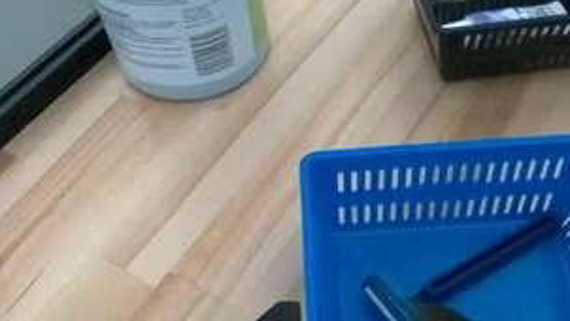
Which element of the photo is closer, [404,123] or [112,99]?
[404,123]

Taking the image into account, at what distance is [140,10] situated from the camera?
367mm

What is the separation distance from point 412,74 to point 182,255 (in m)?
0.199

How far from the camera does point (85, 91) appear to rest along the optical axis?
1.431 feet

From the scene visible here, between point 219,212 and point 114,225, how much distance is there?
0.063m

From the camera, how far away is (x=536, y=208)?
33.2cm

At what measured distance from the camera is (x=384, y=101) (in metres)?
0.408

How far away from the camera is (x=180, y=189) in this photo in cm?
37.4

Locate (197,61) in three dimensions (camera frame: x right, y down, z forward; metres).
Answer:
(-0.055, -0.061, 0.394)

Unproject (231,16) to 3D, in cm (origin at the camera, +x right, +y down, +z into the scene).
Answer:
(-3.2, -8.7, 38.5)

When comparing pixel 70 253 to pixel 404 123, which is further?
pixel 404 123

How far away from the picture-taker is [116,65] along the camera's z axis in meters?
0.451

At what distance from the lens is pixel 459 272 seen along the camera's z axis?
31.5 centimetres

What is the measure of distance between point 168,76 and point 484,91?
0.675 feet

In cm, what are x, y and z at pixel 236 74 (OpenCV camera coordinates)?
(-3.1, -5.6, 41.4)

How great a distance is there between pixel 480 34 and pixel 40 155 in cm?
28.6

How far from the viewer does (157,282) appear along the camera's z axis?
0.334 metres

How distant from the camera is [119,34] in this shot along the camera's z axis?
0.392 metres

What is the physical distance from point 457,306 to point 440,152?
0.264 ft

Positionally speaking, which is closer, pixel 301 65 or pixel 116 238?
pixel 116 238

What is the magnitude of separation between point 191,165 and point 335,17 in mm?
165

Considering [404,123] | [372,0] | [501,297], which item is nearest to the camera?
[501,297]

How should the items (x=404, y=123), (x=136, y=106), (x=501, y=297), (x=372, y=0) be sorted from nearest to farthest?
(x=501, y=297)
(x=404, y=123)
(x=136, y=106)
(x=372, y=0)
